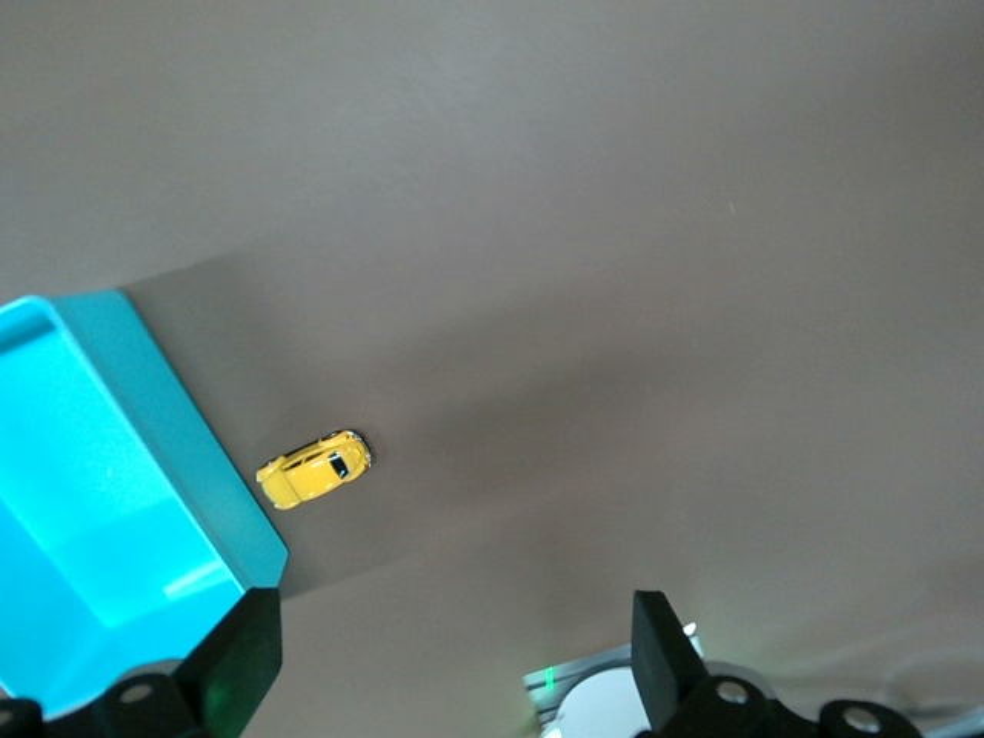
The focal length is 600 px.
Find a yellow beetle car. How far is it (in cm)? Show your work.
Pixel: (302, 475)
Endpoints: (263, 491), (368, 447)
Apparent size = √((368 - 263)² + (491 - 447)²) = 114 px
True size ≈ 9.2 cm
Depth = focal length · true size / apparent size = 600 · 9.2 / 114 = 48.4 cm
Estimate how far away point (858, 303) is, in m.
0.481
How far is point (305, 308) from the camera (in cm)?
47.2
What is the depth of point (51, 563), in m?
0.527
